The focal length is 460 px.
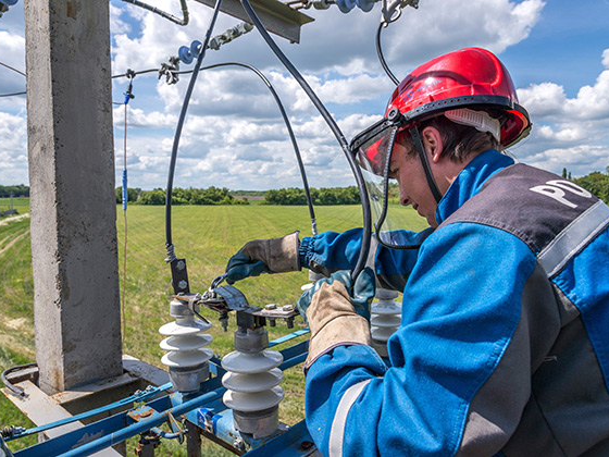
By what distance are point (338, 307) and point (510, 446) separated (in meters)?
0.58

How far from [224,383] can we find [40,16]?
5.95 feet

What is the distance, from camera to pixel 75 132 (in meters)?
2.14

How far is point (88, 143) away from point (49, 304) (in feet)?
2.58

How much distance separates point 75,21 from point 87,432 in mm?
1781

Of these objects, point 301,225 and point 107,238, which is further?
point 301,225

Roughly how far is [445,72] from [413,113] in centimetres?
17

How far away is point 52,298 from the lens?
2161mm

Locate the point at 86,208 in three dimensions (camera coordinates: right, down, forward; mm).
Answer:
(-1038, -95, 2197)

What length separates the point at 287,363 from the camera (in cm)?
218

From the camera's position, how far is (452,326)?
0.86 metres

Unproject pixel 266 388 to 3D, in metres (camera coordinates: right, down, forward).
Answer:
(-0.14, 0.59, 1.70)

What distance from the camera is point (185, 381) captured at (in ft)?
6.41

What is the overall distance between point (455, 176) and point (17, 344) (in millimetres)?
6415

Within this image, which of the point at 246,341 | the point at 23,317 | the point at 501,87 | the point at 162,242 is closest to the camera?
the point at 501,87

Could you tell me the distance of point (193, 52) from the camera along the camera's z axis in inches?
121

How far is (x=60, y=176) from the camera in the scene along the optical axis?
209 cm

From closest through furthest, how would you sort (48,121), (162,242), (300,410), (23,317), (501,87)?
1. (501,87)
2. (48,121)
3. (300,410)
4. (23,317)
5. (162,242)

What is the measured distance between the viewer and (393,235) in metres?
1.81

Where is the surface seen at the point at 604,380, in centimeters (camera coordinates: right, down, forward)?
(59, 30, 90)

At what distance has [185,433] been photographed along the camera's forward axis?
181cm

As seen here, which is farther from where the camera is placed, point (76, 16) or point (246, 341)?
point (76, 16)

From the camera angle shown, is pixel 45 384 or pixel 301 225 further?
pixel 301 225
